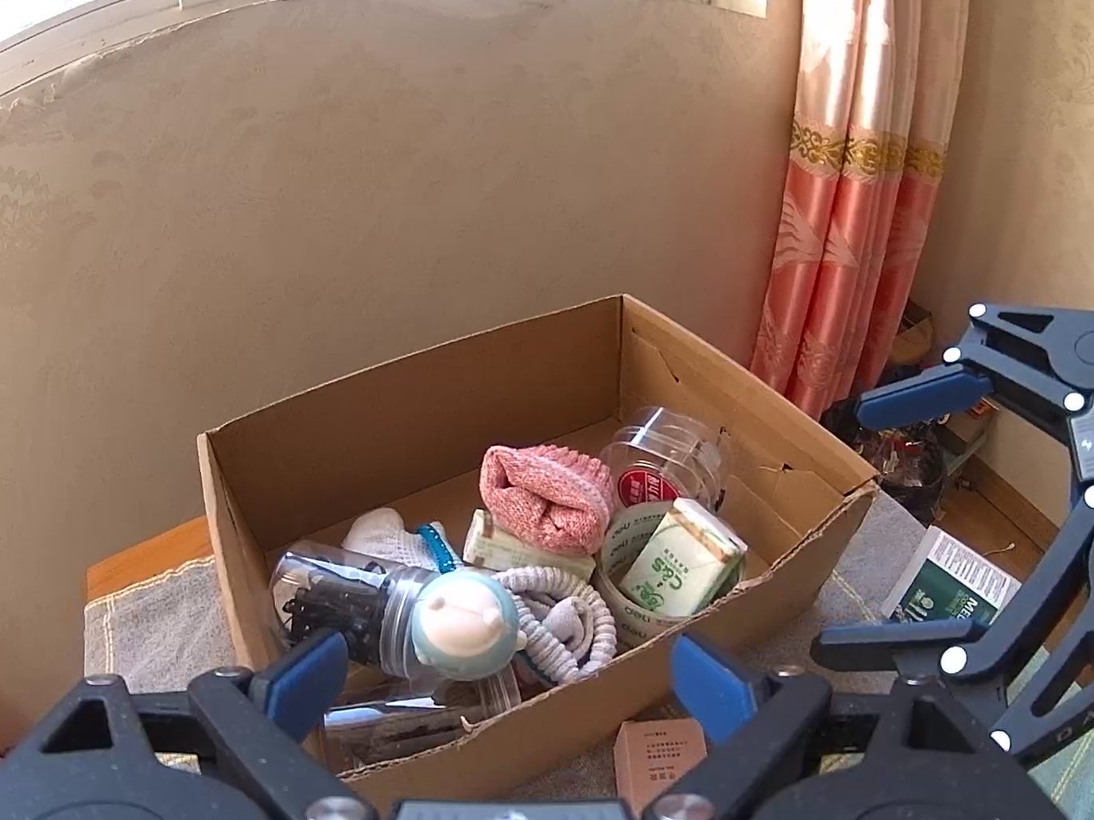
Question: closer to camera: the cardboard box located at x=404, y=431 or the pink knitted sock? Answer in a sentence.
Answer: Looking at the cardboard box located at x=404, y=431 and the pink knitted sock, what sits nearer the lens is the pink knitted sock.

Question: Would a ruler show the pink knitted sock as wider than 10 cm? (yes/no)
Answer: No

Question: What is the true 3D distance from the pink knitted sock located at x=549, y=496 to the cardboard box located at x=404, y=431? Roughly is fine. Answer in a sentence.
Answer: The actual distance between the pink knitted sock located at x=549, y=496 and the cardboard box located at x=404, y=431 is close to 13 cm.

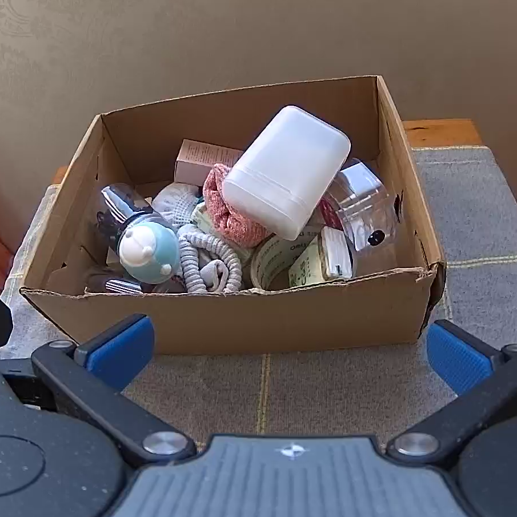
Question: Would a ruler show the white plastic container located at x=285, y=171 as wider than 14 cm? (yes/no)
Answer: No

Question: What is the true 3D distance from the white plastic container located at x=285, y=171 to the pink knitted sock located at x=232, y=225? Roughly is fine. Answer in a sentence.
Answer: The actual distance between the white plastic container located at x=285, y=171 and the pink knitted sock located at x=232, y=225 is close to 6 cm.

